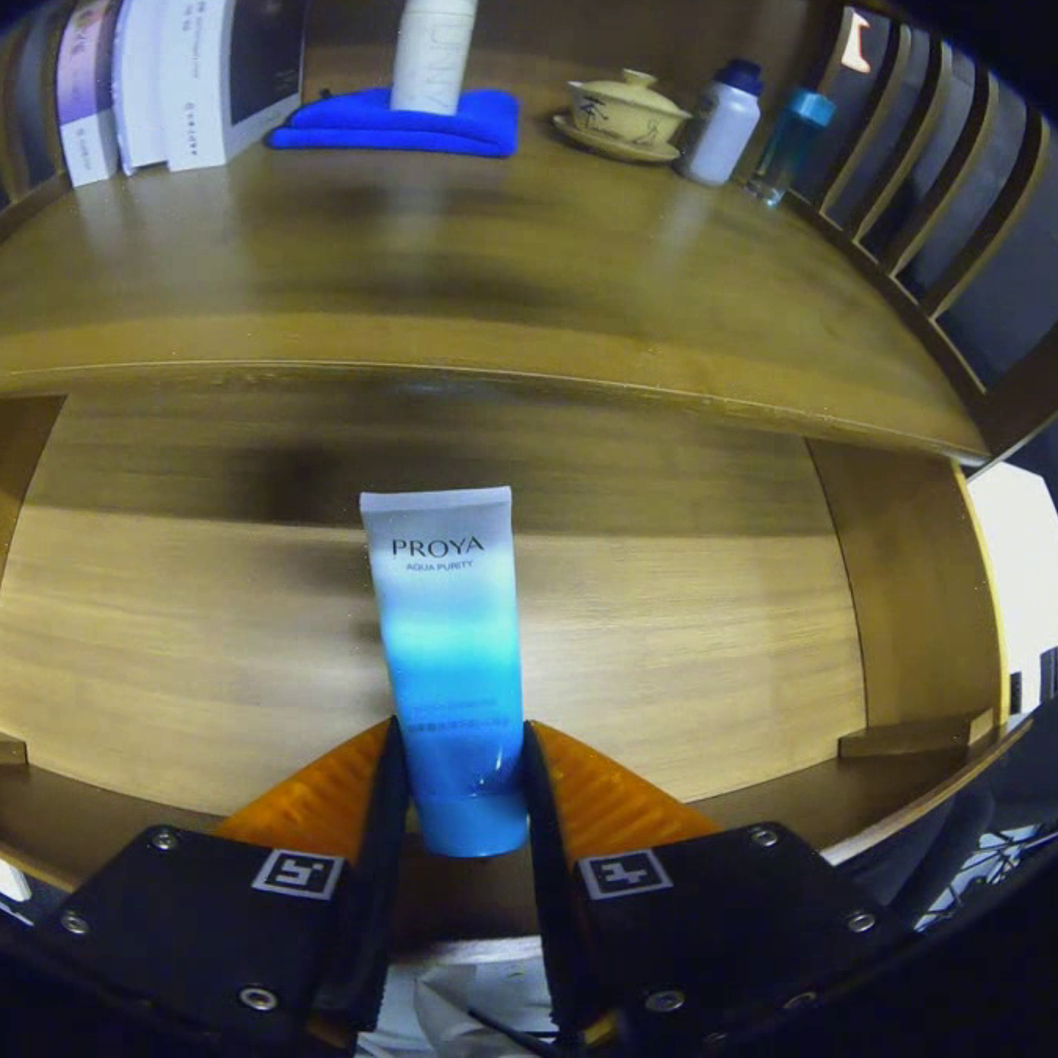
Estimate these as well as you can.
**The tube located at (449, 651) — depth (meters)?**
0.118 m

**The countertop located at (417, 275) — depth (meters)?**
0.149 m

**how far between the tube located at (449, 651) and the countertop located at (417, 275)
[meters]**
0.130 m

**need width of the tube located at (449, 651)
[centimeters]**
3.2 cm

